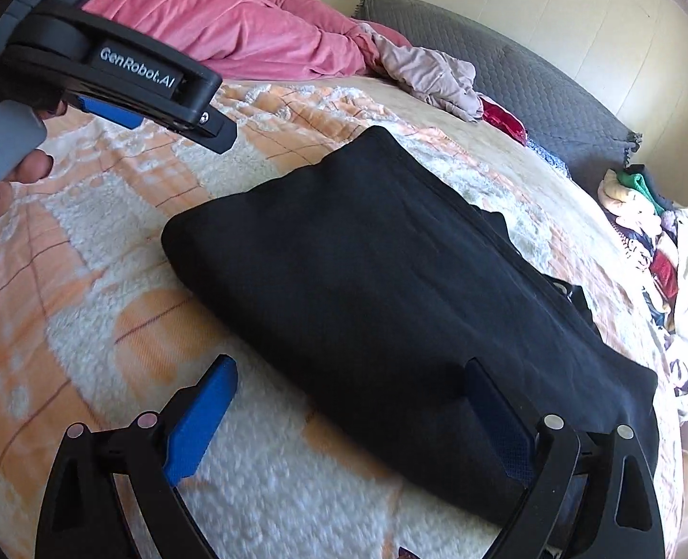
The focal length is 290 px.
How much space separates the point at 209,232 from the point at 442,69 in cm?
106.9

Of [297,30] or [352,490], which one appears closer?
[352,490]

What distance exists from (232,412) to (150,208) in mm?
139

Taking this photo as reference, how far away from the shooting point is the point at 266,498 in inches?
3.16

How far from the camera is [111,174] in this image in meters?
0.165

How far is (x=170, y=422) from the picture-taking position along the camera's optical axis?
0.066m

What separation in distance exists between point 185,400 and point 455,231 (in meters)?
0.191

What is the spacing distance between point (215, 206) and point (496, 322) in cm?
16.6

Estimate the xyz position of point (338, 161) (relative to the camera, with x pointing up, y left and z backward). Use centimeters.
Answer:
(8.5, 0.4, -20.0)

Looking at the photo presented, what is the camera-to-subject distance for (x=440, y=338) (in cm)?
12.4

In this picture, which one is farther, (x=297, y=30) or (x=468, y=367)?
(x=297, y=30)

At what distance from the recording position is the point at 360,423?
0.336 feet

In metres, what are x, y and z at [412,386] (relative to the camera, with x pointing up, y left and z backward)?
(-0.042, -0.026, -0.106)

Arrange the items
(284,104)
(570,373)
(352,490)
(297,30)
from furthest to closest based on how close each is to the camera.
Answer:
(297,30) > (284,104) > (570,373) > (352,490)

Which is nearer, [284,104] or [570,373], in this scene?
[570,373]

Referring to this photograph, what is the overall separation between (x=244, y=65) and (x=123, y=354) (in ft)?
1.885

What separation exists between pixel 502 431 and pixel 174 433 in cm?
10.1

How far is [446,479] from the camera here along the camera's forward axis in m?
0.093

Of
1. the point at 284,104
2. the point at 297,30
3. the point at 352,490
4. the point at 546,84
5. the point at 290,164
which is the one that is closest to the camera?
the point at 352,490

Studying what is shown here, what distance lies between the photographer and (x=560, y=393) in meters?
0.130

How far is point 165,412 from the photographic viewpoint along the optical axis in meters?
0.070

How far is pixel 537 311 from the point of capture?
17.3cm

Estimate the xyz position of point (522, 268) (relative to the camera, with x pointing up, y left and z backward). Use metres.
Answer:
(0.009, -0.153, -0.219)
